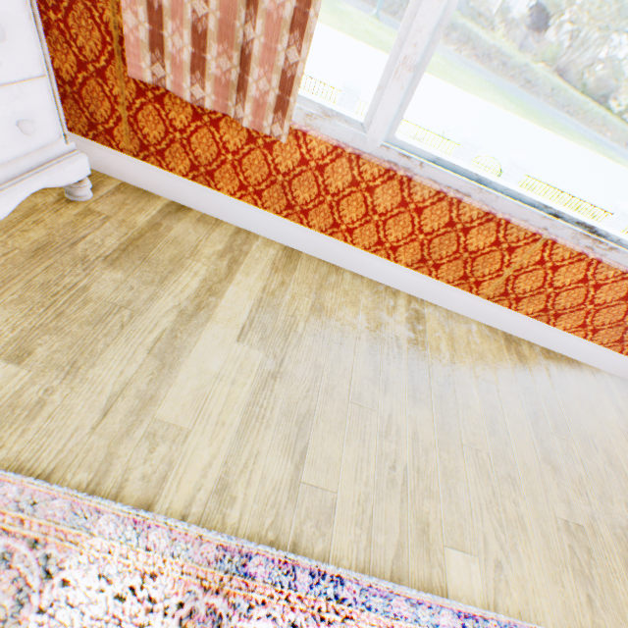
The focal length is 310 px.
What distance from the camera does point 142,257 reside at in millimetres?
1492

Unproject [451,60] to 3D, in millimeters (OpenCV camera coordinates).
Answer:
(24148, -44430, 55000)

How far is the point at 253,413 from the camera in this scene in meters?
1.18

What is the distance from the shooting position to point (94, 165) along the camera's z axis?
176 centimetres

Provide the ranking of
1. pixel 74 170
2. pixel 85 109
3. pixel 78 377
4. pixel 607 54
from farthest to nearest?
1. pixel 607 54
2. pixel 85 109
3. pixel 74 170
4. pixel 78 377

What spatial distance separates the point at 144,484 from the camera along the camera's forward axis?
0.94 metres

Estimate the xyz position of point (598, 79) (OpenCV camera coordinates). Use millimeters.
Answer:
(44217, -36427, 48875)

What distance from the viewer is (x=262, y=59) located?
119 centimetres

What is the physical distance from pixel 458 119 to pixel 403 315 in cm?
3357

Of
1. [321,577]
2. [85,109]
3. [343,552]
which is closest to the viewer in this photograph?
[321,577]

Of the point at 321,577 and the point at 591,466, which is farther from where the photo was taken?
the point at 591,466

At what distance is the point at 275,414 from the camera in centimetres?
121

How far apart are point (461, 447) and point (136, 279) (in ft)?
5.32

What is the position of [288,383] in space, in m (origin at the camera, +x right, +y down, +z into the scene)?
(-0.10, 0.29, 1.31)

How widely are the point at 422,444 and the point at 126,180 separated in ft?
6.80

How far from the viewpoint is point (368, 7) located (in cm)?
5253

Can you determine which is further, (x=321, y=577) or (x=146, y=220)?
(x=146, y=220)

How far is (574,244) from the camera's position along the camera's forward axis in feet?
5.30

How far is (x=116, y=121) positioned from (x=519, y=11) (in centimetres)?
7324

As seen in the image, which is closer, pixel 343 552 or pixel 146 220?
pixel 343 552

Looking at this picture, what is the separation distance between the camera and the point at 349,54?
103ft

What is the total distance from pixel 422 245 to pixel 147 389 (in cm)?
149

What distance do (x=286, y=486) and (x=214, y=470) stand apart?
24 cm
